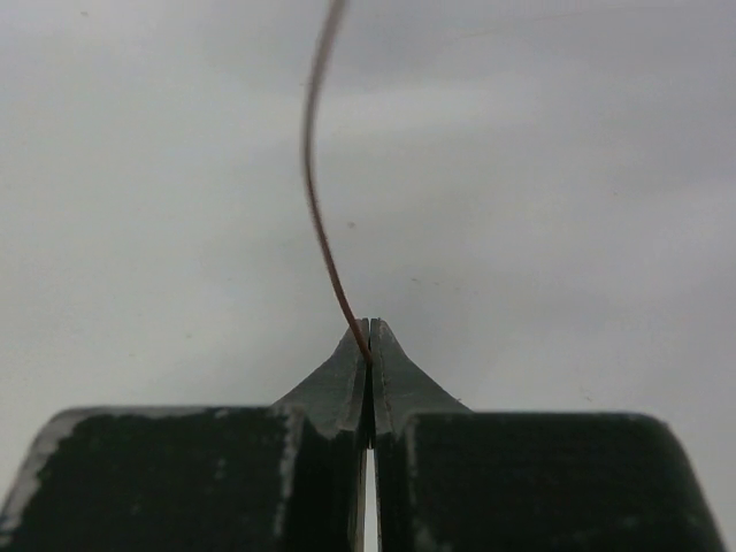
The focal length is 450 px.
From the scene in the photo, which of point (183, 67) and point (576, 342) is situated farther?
point (576, 342)

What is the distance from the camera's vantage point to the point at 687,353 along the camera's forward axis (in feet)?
1.177

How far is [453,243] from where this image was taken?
1.065 ft

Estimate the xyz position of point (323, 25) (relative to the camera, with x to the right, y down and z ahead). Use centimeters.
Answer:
(-3.5, -17.8, 32.6)

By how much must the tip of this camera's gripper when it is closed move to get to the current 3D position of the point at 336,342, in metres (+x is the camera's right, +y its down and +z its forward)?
(-0.022, 0.030, 0.146)

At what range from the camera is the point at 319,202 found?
306 mm

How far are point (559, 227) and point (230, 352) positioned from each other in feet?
0.848

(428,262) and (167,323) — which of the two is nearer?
(167,323)

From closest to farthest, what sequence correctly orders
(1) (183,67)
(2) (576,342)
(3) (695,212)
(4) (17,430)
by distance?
(4) (17,430), (1) (183,67), (2) (576,342), (3) (695,212)

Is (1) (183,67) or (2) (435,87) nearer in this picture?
(1) (183,67)

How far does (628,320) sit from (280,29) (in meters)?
0.342

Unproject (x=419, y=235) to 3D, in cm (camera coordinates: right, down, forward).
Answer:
(3.4, -2.6, 32.0)

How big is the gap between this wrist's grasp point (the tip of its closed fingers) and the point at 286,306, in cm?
15.2

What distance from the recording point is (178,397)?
26.9 centimetres

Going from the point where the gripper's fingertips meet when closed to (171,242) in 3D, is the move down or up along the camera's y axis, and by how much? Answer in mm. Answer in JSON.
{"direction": "up", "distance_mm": 35}

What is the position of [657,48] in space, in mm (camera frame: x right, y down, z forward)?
(256, -198, 398)

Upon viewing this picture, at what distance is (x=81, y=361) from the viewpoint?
0.260 metres

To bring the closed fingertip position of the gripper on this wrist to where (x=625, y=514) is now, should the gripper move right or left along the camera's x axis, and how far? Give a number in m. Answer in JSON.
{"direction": "right", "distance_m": 0.018}

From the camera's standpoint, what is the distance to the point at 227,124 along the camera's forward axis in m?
0.300

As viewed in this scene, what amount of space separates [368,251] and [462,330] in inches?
3.43

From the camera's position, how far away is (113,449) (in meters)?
0.032

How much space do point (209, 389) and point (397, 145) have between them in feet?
0.684

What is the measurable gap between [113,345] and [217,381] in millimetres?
65

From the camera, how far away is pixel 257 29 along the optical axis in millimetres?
314

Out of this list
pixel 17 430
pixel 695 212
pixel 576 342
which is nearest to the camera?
pixel 17 430

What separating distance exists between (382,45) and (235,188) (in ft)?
0.509

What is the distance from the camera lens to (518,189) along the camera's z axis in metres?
0.344
